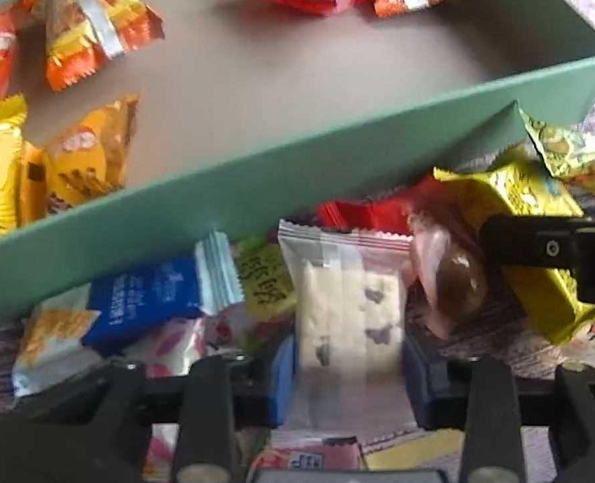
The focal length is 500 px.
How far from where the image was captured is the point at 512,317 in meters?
0.198

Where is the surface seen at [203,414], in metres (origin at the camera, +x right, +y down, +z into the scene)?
(-0.016, 0.029, 0.080)

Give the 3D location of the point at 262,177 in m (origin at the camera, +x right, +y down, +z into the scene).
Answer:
(-0.013, -0.023, 0.176)

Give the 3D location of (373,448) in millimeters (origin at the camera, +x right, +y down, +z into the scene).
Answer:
(27, 78, 171)

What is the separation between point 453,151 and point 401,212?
0.154 ft

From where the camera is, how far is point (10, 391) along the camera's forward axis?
0.576 ft

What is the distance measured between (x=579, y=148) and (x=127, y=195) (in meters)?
0.191

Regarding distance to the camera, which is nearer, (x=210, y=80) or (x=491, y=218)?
(x=491, y=218)

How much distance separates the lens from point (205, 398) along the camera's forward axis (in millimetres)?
84

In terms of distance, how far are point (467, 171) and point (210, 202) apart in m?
0.127

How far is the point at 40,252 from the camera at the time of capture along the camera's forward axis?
0.519 ft

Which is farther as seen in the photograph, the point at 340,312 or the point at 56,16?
the point at 56,16

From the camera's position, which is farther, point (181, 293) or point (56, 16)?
point (56, 16)

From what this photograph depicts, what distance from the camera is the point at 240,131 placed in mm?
238

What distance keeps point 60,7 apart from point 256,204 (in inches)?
6.61

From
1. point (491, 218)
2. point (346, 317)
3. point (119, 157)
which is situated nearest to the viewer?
point (346, 317)

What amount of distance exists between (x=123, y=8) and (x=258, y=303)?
17.1cm

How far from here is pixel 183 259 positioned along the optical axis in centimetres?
17.7

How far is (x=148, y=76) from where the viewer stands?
254 mm

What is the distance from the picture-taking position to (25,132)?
23.4 cm

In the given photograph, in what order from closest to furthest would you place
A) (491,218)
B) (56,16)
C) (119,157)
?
(491,218)
(119,157)
(56,16)

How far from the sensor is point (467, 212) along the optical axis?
0.196 metres

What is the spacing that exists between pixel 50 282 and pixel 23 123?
4.45 inches
